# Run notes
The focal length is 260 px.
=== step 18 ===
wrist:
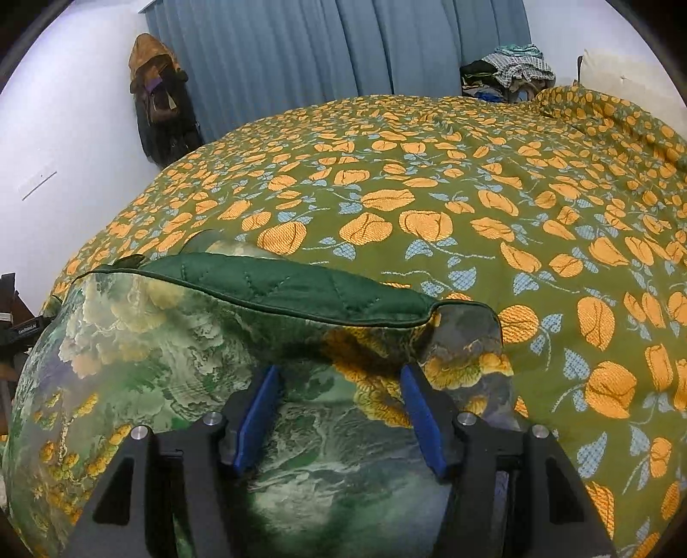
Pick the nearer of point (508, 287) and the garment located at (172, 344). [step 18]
garment located at (172, 344)

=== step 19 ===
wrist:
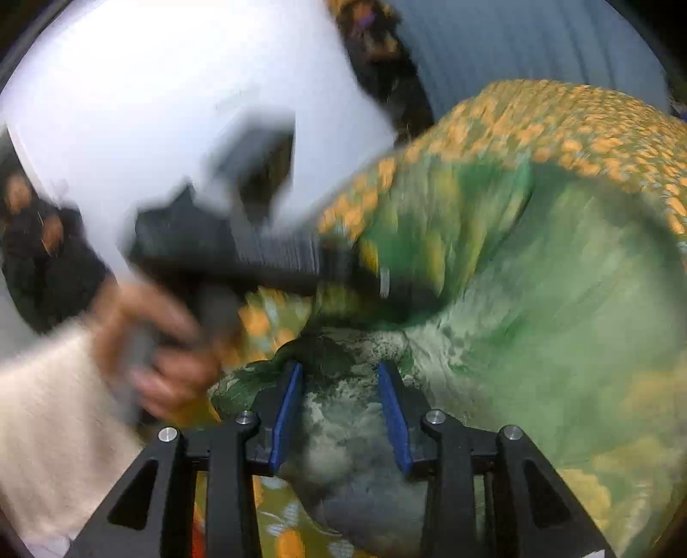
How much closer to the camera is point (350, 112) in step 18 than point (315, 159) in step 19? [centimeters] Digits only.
102.6

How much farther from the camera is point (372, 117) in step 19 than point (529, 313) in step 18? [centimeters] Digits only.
180.7

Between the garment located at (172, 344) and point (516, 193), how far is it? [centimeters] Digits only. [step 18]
34.0

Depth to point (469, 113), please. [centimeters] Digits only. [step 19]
55.9

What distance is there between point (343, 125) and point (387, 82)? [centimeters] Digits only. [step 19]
54.0

